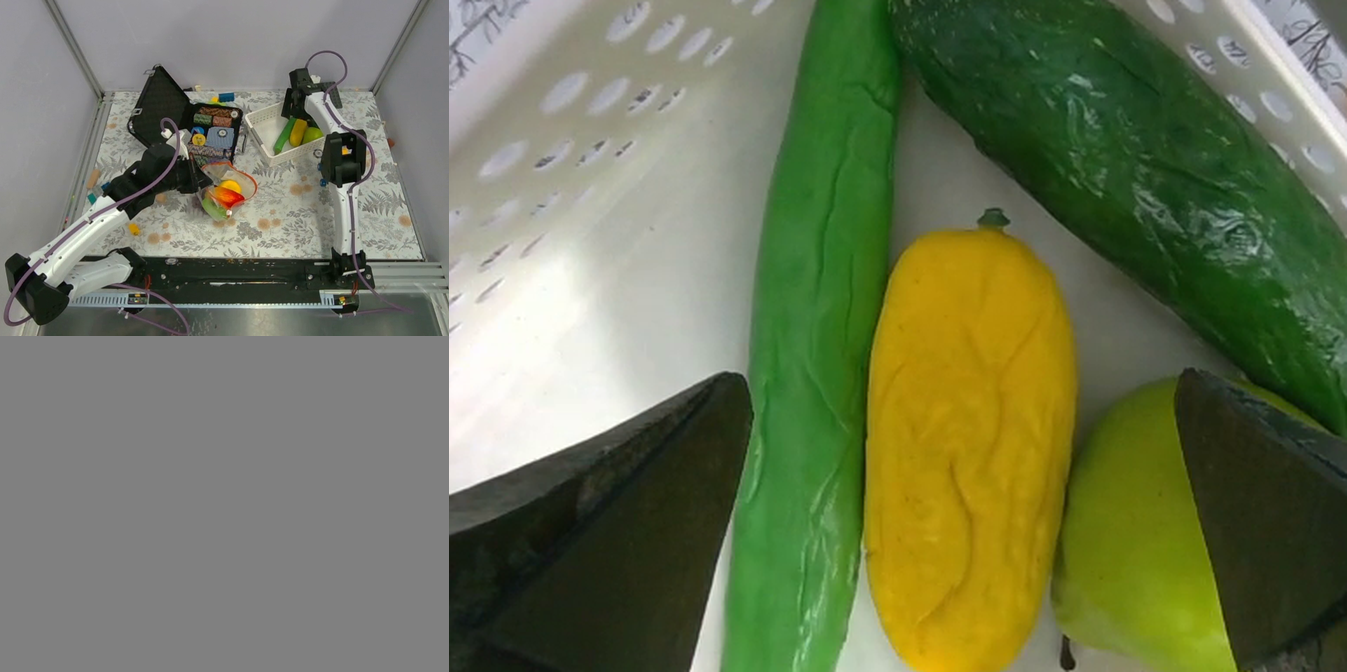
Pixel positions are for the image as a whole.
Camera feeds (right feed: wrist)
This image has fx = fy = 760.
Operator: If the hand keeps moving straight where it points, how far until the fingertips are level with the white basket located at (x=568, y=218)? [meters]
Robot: 0.044
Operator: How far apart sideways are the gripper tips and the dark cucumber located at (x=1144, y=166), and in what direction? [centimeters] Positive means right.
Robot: +3.7
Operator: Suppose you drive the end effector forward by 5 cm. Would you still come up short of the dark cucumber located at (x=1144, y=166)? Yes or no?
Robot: No
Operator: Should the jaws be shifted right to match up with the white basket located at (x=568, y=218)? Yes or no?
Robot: No
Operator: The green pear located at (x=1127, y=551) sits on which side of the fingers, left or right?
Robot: right
